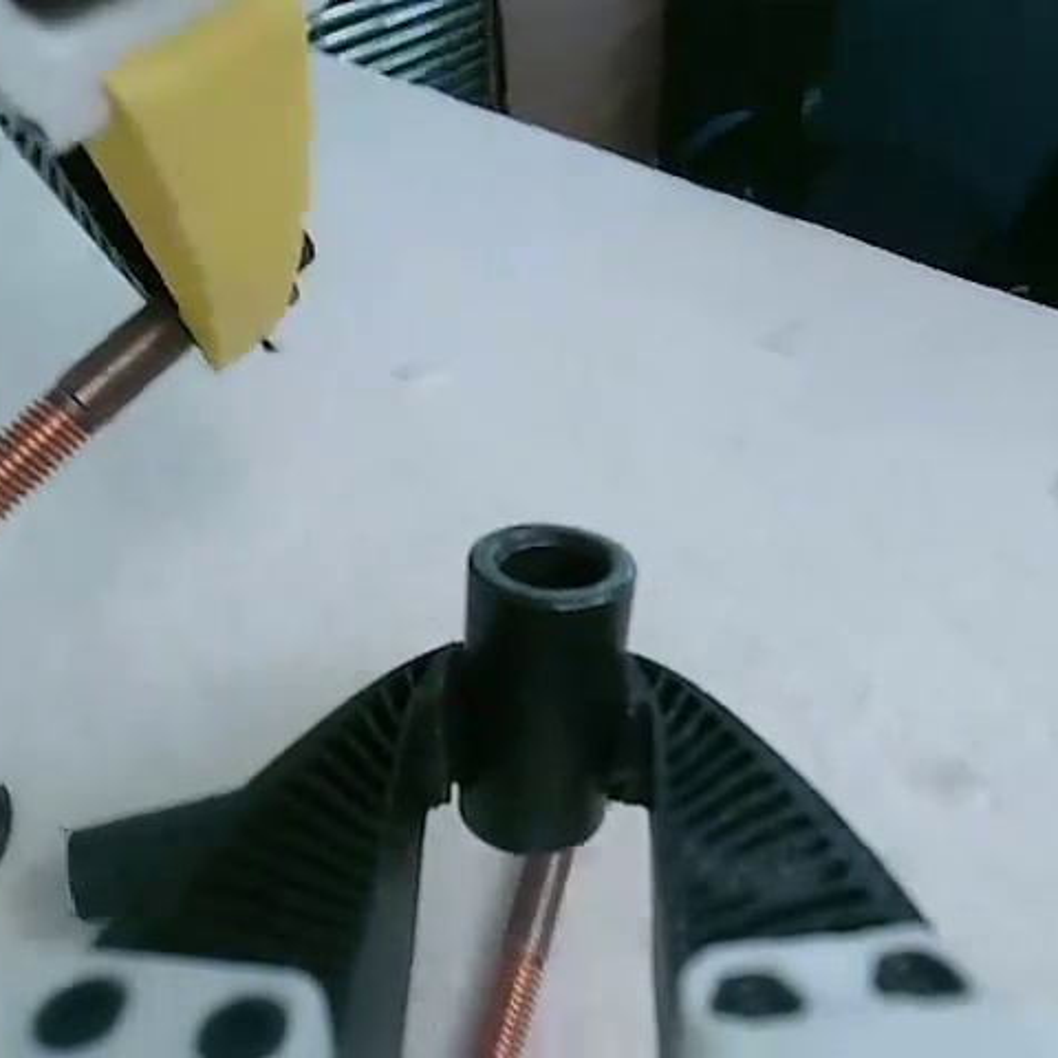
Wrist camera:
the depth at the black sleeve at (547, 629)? 119 mm
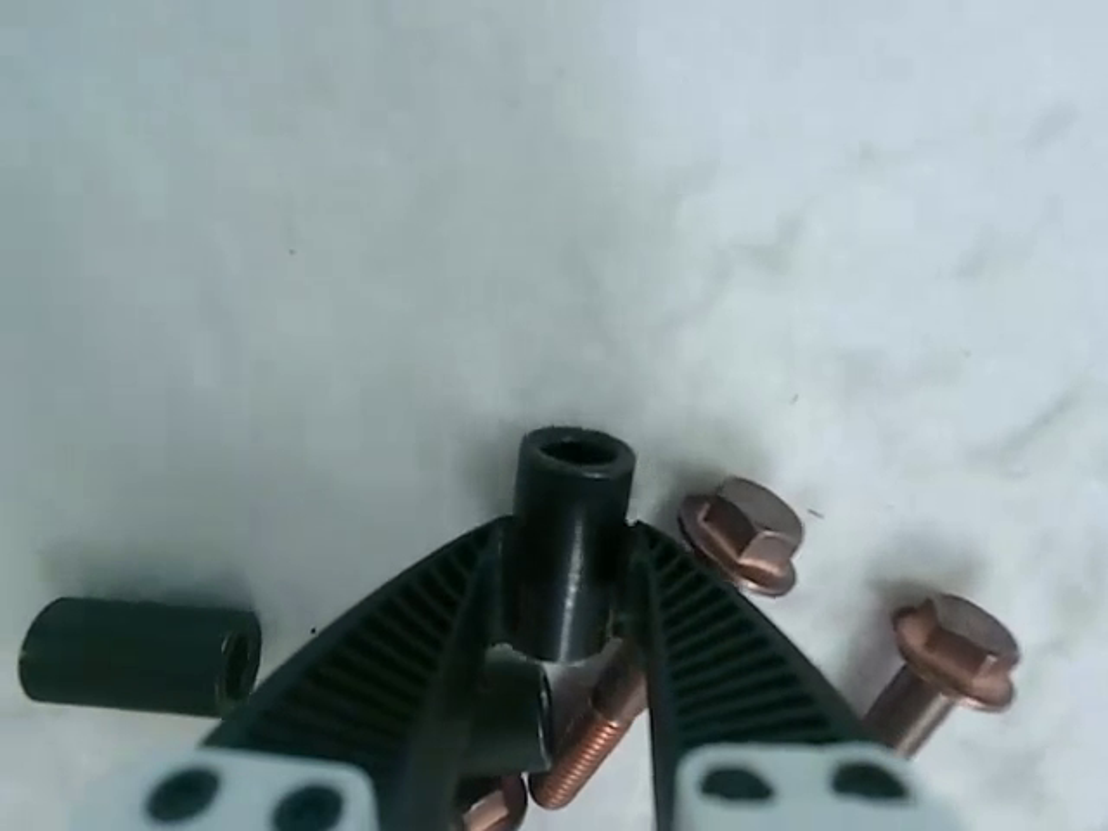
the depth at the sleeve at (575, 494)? 111 mm
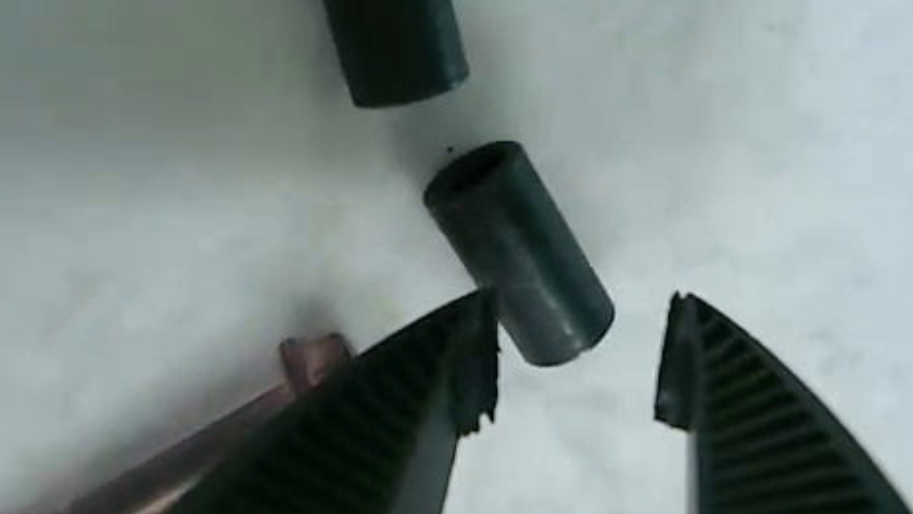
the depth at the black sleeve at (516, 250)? 140 mm
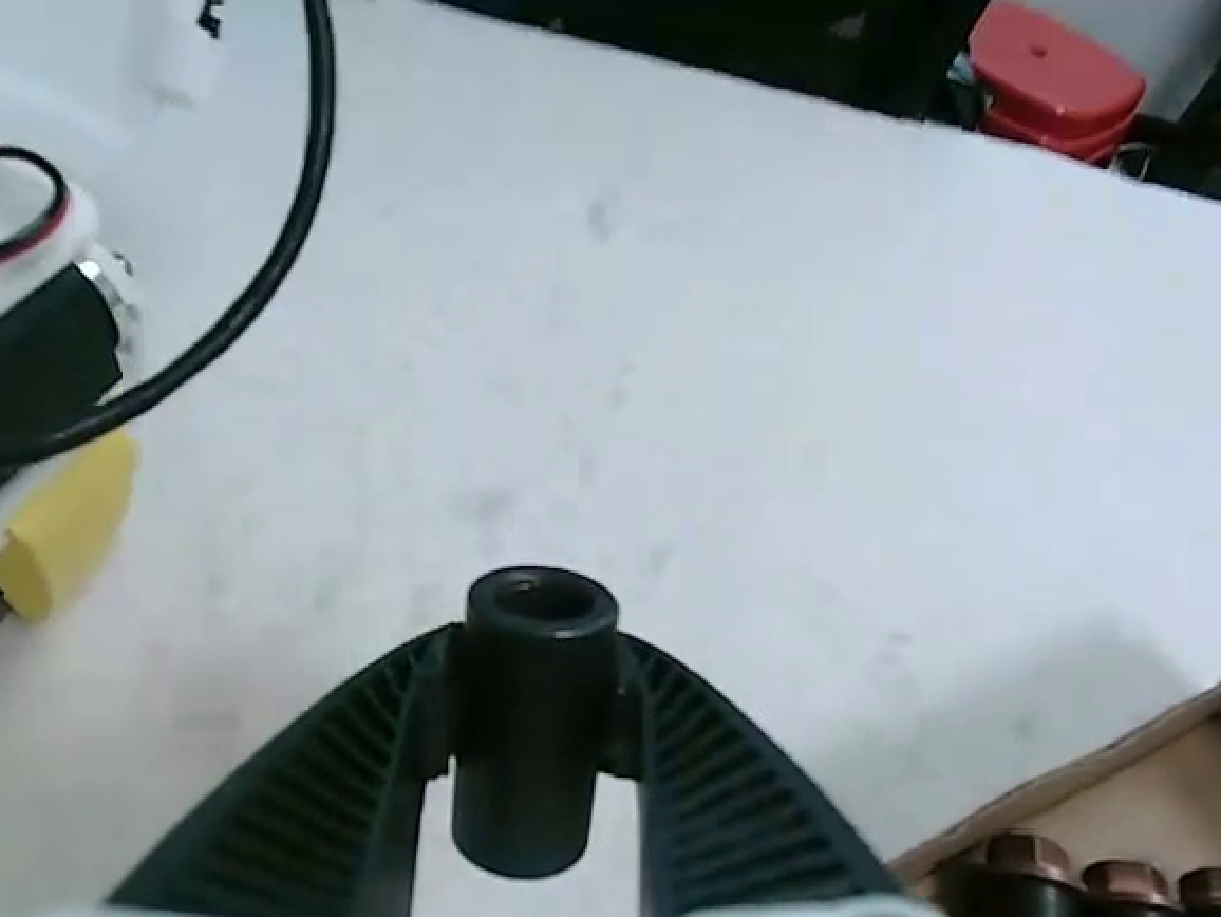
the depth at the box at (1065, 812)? 220 mm
